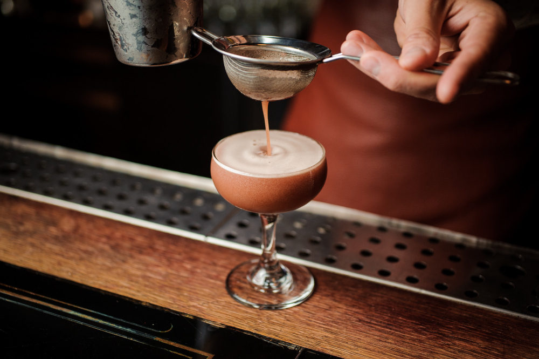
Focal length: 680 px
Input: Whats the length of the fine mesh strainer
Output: roughly 259 mm
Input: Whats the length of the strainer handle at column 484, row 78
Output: roughly 137 mm
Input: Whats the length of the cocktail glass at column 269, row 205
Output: roughly 148 mm
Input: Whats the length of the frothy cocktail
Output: roughly 95 mm
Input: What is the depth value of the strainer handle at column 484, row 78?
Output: roughly 477 mm
